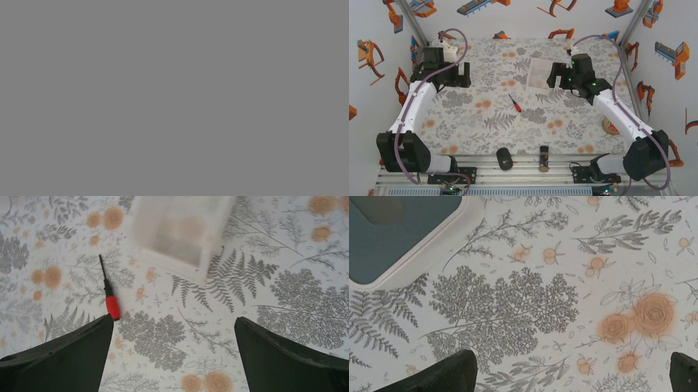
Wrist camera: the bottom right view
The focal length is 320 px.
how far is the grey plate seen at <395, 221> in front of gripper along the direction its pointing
13.1 centimetres forward.
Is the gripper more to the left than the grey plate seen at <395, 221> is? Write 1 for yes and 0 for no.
0
